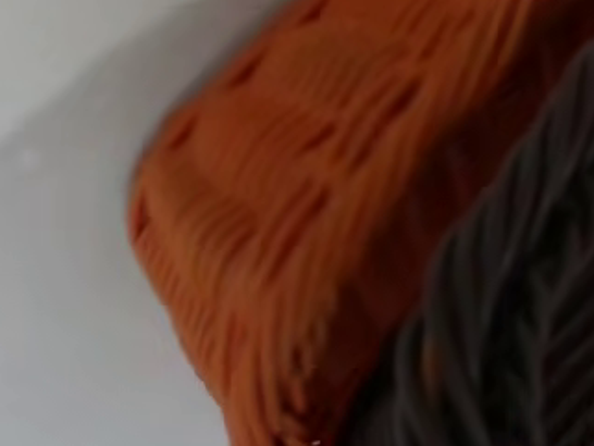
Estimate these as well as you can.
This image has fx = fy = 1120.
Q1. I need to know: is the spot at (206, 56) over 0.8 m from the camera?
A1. no

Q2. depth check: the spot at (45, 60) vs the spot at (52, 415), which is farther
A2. spot at (52, 415)

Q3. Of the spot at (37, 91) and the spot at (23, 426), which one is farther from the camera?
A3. spot at (23, 426)

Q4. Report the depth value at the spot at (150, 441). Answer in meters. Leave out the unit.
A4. 0.368

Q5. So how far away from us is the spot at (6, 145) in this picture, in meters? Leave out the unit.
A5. 0.285

